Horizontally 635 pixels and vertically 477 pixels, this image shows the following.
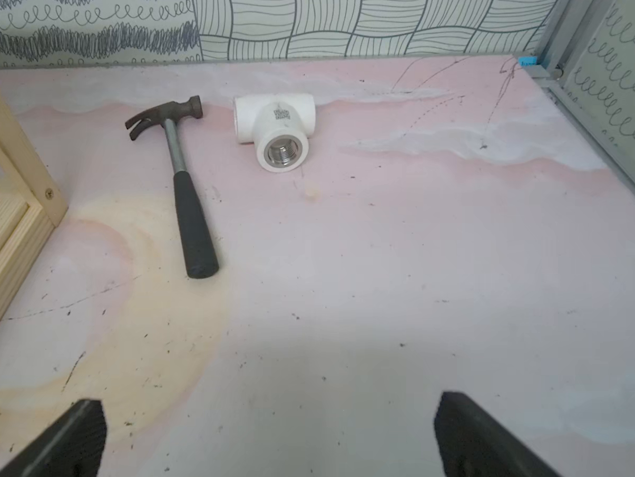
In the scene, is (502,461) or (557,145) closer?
(502,461)

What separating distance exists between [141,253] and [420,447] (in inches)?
6.99

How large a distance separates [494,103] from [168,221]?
11.61 inches

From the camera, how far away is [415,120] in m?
0.311

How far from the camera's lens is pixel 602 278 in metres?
0.230

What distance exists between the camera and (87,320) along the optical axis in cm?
18.4

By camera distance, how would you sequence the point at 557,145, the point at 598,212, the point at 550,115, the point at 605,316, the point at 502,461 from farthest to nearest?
the point at 550,115, the point at 557,145, the point at 598,212, the point at 605,316, the point at 502,461

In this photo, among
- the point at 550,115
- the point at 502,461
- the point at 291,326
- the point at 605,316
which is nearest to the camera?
the point at 502,461

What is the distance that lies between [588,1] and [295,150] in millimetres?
347

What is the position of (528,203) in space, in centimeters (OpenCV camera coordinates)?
(14.0, -2.3, 26.2)

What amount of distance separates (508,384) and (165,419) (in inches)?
6.42

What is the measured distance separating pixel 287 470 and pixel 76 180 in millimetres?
229

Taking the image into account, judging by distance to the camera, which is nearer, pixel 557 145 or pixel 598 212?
pixel 598 212

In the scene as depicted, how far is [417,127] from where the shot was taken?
306 mm

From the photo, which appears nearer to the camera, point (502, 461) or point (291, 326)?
point (502, 461)

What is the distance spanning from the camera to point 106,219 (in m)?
0.224

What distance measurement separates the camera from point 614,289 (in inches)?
8.89

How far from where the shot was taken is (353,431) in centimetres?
16.9

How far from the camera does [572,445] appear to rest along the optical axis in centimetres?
17.6

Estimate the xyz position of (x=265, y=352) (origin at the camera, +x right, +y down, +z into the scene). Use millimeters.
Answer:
(-28, 54, 185)

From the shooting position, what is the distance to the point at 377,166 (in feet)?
0.900

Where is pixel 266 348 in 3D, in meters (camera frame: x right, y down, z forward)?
(-0.028, 0.053, 0.185)

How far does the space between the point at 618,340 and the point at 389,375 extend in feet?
0.392
